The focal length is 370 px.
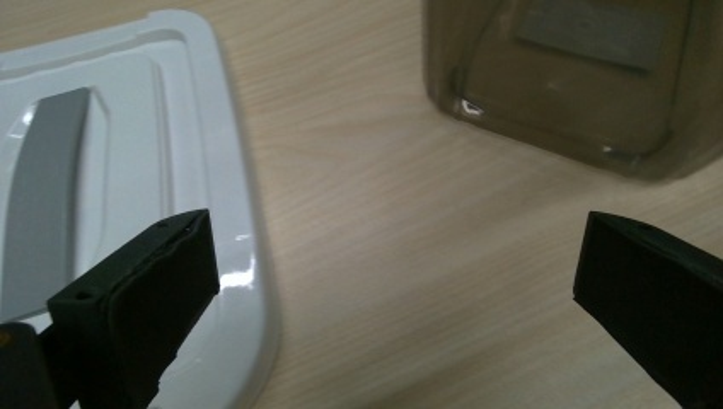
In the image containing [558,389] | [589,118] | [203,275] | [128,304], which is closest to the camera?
[128,304]

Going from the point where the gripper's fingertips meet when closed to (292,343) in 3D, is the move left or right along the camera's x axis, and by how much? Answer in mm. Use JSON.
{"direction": "left", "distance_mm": 36}

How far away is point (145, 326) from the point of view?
6.4 centimetres

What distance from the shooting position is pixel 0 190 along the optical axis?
0.575ft

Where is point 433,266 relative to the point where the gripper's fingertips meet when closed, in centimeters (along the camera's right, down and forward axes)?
(2.0, 1.8, 4.0)

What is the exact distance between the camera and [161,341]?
6.8 centimetres

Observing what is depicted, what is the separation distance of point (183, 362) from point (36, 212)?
10.1cm

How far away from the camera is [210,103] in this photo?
0.193 meters

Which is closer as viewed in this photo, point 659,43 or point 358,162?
point 358,162

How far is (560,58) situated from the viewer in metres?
0.205

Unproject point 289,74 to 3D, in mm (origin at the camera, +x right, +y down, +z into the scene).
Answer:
(-42, -76, 213)

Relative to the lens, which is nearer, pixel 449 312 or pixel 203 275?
pixel 203 275

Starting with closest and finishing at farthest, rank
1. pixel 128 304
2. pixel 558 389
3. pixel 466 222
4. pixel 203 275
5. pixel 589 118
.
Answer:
pixel 128 304 < pixel 203 275 < pixel 558 389 < pixel 466 222 < pixel 589 118

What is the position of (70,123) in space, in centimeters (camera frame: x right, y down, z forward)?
(-15.0, -4.2, 19.0)

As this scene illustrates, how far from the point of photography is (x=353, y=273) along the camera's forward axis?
15.4 centimetres

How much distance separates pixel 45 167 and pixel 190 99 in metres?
0.075

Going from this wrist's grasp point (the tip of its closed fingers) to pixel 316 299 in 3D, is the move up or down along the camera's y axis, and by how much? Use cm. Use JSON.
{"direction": "down", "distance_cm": 3.1}

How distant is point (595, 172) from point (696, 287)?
0.123 metres

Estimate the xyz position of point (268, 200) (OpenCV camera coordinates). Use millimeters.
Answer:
(-44, -2, 174)

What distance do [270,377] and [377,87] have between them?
0.152 m

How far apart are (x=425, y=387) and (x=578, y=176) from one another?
0.382ft

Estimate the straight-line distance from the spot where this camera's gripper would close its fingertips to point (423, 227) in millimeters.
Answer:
52

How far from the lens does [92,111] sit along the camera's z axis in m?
0.197

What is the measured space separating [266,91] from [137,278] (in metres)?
0.165

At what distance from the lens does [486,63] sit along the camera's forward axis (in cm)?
20.5

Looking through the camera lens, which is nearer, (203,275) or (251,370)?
(203,275)

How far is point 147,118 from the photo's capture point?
0.194 m
